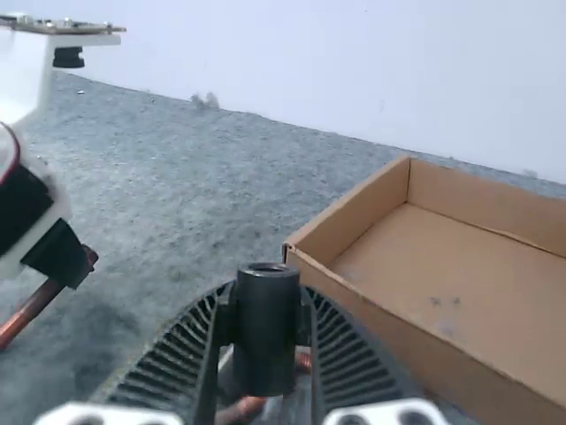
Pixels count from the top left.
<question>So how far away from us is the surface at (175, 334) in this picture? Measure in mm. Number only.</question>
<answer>98</answer>
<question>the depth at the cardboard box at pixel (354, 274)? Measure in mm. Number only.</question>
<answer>273</answer>
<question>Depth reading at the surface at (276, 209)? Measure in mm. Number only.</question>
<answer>341</answer>
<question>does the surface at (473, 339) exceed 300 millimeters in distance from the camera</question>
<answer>No.</answer>
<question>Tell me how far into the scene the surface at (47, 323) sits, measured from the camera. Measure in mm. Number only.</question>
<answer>226</answer>
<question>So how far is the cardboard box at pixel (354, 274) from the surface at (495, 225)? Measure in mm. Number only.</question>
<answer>128</answer>
